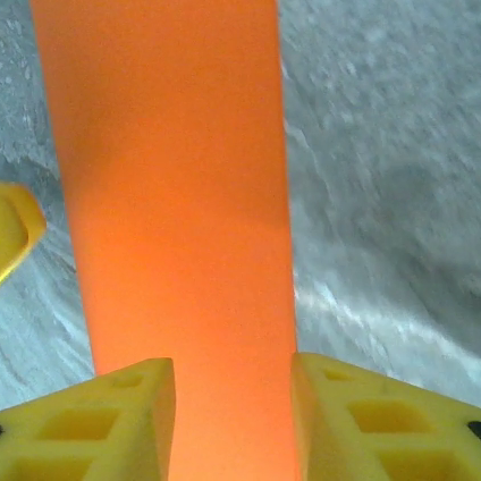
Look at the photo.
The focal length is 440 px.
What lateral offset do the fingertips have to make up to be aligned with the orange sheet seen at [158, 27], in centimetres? Close to 2.1 cm to the left.
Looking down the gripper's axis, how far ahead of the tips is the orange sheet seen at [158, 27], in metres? Looks like 0.067 m.
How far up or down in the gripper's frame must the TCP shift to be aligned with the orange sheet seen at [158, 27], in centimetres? It's 6.5 cm up.
